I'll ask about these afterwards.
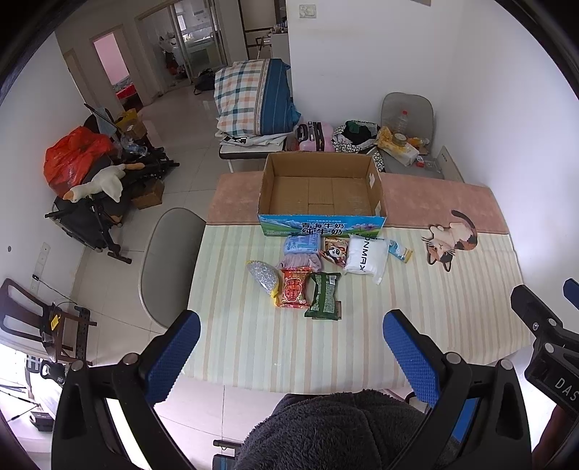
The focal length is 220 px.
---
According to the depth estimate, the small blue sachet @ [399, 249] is 588 millimeters from the camera.
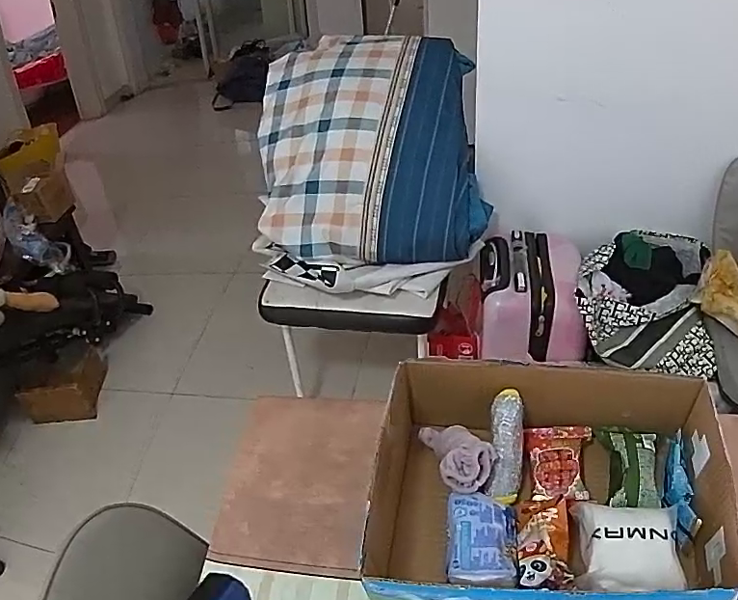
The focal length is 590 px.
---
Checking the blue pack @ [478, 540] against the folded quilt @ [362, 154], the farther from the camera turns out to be the folded quilt.
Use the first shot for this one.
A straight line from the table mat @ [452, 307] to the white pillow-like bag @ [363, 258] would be 323 millimeters long.
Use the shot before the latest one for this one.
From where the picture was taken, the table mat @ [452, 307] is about 501 millimeters away.
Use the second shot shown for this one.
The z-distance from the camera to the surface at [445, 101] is 1309 millimeters.
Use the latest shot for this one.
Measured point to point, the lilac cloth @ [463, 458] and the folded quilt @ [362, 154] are 868 millimeters apart.
